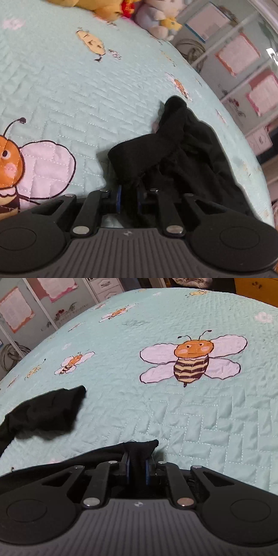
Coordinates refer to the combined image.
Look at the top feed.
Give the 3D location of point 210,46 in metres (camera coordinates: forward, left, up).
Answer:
(1.875, -1.066, 1.360)

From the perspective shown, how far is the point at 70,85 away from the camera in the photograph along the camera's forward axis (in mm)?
211

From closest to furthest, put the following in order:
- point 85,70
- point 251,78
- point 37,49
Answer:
point 37,49, point 85,70, point 251,78

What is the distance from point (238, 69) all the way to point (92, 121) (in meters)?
2.44

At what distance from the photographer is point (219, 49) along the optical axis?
72.32 inches

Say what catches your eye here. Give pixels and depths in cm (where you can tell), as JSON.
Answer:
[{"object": "pale green quilted bedspread", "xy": [48, 85], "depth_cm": 18.1}, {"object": "black garment", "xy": [185, 149]}]

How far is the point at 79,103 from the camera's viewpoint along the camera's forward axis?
0.669ft

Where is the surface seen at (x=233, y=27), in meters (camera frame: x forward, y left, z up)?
(1.587, -1.415, 1.631)

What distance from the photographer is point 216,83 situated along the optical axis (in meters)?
2.06

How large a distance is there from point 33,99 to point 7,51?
0.337 feet

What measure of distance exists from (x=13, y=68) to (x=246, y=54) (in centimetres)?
258.7

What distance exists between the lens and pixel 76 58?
255 mm

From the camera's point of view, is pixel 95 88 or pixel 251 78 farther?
pixel 251 78

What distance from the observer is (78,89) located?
21.6 cm

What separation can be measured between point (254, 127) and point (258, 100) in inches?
16.79

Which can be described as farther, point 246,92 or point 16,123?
point 246,92

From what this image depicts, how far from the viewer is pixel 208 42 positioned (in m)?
1.86

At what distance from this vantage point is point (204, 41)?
188.0 cm
